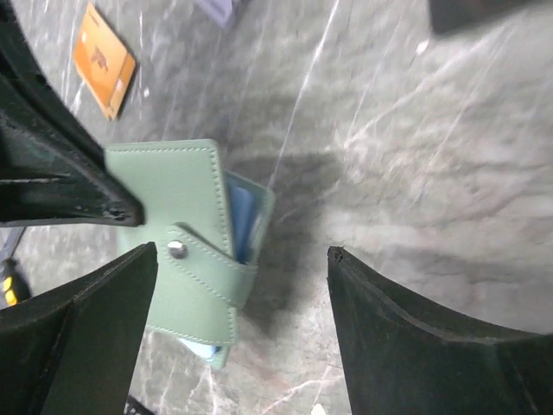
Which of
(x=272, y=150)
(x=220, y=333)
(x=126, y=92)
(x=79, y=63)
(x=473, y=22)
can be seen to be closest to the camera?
(x=473, y=22)

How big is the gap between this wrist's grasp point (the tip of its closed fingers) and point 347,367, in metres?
0.058

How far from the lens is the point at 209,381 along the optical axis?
0.825ft

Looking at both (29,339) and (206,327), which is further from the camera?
(206,327)

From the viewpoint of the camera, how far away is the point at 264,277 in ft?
0.707

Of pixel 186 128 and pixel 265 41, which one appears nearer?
pixel 265 41

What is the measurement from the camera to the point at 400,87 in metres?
0.163

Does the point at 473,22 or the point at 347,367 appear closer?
the point at 347,367

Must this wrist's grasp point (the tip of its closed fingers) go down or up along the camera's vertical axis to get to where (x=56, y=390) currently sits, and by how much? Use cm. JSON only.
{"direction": "down", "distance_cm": 1.9}

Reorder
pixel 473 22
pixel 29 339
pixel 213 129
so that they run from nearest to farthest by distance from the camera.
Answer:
pixel 29 339 → pixel 473 22 → pixel 213 129

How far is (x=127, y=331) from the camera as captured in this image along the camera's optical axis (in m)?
0.113

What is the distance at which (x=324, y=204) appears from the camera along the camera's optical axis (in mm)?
189

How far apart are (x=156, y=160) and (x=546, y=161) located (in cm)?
15.1

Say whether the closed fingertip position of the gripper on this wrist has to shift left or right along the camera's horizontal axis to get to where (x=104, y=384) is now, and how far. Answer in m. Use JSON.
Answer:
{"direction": "left", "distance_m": 0.031}

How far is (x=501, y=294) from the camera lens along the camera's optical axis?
0.144 meters

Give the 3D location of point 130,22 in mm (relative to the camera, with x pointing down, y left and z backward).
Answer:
(-148, 116, -289)

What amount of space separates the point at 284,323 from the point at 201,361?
3.29 inches

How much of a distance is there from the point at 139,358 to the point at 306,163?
0.226 meters

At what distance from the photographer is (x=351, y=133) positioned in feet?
0.585

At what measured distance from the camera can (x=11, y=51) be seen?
0.531ft

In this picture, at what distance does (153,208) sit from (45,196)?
57 mm

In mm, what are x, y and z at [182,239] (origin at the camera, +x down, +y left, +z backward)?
(15, 44, -175)

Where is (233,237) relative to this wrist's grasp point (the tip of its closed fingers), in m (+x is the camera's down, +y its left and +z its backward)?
(-0.004, 0.005, -0.026)

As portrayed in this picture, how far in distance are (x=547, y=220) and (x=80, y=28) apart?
1.240ft

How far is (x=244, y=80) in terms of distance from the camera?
218 mm

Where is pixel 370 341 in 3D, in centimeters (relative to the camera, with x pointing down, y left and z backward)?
(3.3, -2.3, -9.4)

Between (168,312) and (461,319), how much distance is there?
0.502 feet
